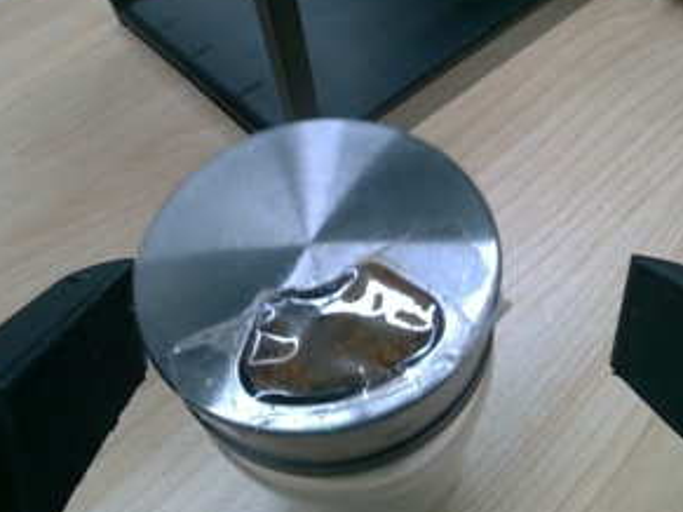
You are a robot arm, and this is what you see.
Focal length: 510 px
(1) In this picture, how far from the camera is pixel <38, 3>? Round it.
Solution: Approx. 33cm.
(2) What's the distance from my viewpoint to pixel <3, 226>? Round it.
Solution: Approx. 21cm.
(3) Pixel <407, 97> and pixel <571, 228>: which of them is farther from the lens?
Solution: Pixel <407, 97>.
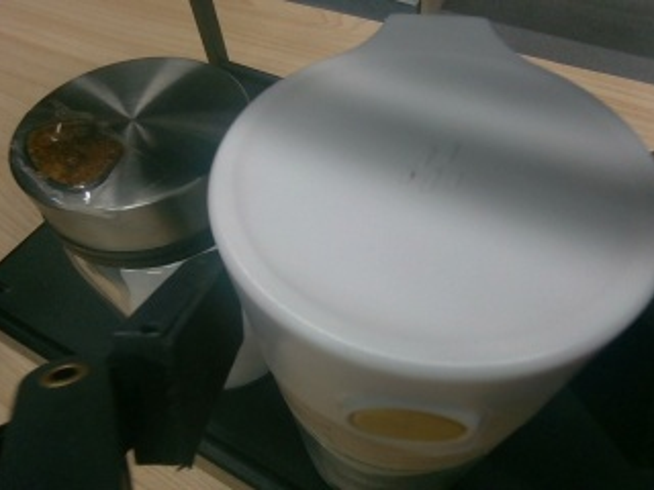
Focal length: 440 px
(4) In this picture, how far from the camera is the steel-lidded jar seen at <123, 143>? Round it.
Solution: Approx. 9cm.
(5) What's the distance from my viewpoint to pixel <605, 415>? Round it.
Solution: Approx. 7cm.
